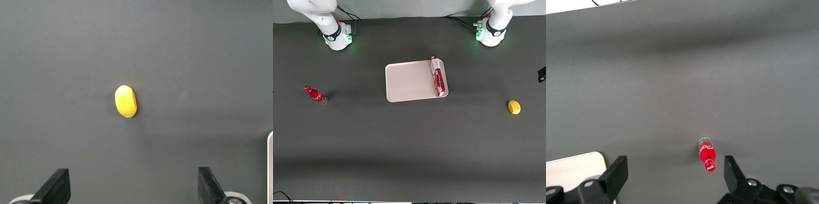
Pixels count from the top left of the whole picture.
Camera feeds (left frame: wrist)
The distance from the camera to the point at (259, 130) comes out to 23 inches.
The z-distance from the camera to the point at (262, 1) is 20 inches.
In the real scene, the point at (224, 71) and the yellow lemon-like fruit at (125, 101) are separated by 10 inches, point to point.
The z-distance from the camera to the yellow lemon-like fruit at (125, 101) is 22 inches.
The z-distance from the camera to the point at (252, 137) is 23 inches.
The camera sees the point at (233, 139) at a depth of 23 inches.
From the look of it, the point at (224, 71) is 22 inches from the camera.
